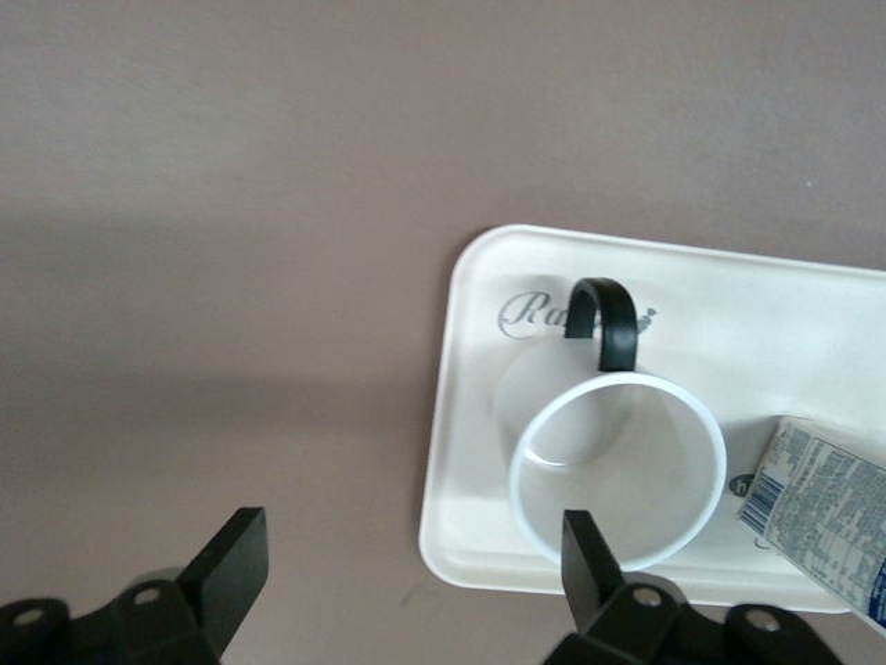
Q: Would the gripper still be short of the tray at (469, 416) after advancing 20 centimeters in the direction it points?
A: No
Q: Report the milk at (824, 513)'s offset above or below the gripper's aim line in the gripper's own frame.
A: Down 3.5 centimeters
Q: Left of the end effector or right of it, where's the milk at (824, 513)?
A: Right
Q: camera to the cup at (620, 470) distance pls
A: 29.7 centimeters
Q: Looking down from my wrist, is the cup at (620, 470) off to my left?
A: No
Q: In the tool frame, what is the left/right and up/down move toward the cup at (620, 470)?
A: Right 10.6 centimeters, then down 2.2 centimeters
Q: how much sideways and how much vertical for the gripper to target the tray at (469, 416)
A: Right 2.3 centimeters, then up 0.5 centimeters
